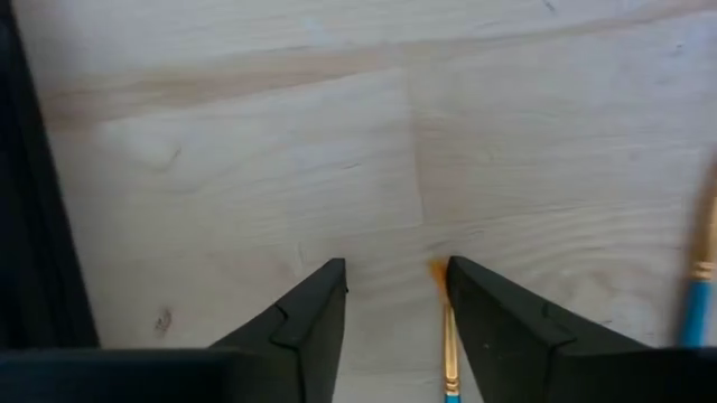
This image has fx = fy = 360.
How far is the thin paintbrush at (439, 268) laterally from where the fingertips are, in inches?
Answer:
0.5 right
